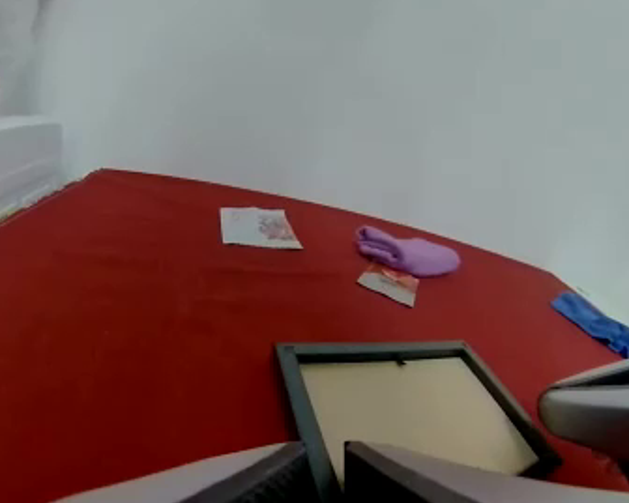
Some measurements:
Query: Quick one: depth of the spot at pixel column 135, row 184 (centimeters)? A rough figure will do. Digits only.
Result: 38
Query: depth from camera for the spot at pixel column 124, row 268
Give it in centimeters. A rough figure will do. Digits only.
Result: 20
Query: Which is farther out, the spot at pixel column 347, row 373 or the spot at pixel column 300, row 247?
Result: spot at pixel column 300, row 247
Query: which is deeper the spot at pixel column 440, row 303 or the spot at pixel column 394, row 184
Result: spot at pixel column 394, row 184
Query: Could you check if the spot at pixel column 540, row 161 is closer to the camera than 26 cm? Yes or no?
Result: No.
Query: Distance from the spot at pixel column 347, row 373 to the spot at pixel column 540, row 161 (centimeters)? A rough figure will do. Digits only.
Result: 75
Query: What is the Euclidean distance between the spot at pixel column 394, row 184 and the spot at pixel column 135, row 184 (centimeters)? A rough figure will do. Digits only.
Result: 45
